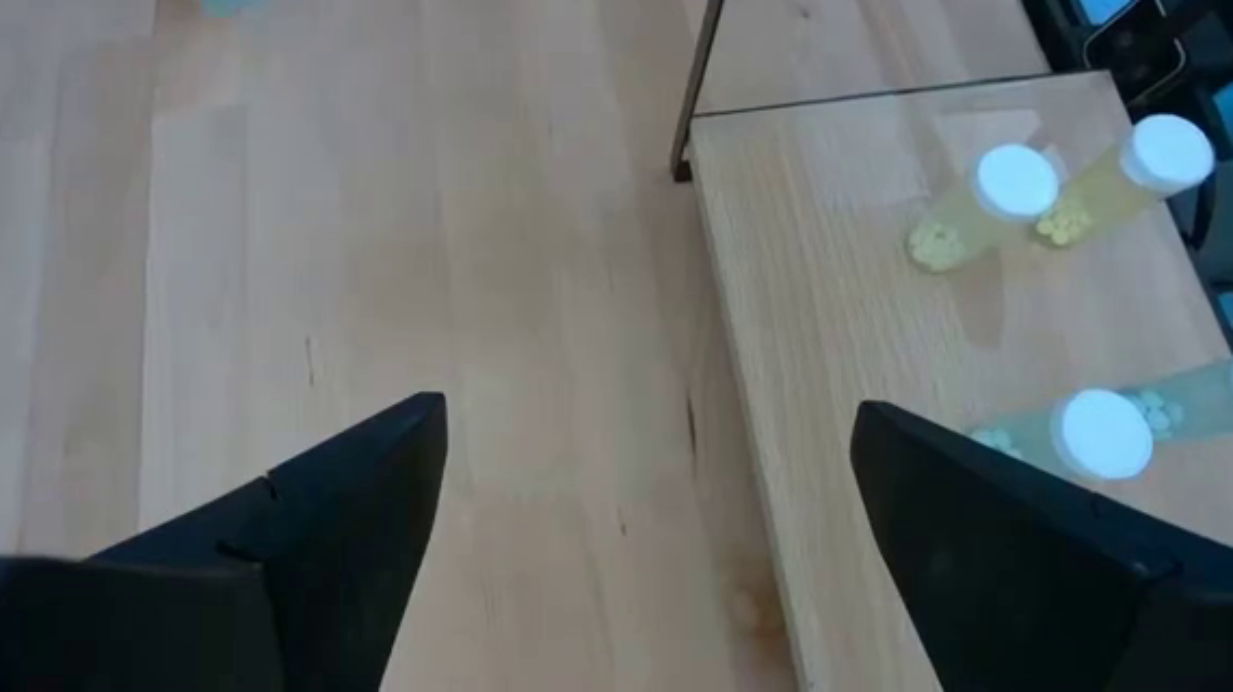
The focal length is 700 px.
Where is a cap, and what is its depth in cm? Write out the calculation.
Position in the image: (1104, 435)
Endpoints: (1052, 434), (1151, 434)
Apparent span = 1151 - 1052 = 99 px
Real span ≈ 2.8 cm
Depth = focal length * real span / apparent span = 700 * 2.8 / 99 = 19.8 cm
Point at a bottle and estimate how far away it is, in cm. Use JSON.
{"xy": [1160, 163], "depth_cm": 23.2}
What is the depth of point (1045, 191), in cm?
22.8
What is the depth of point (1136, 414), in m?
0.207
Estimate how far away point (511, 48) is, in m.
0.370
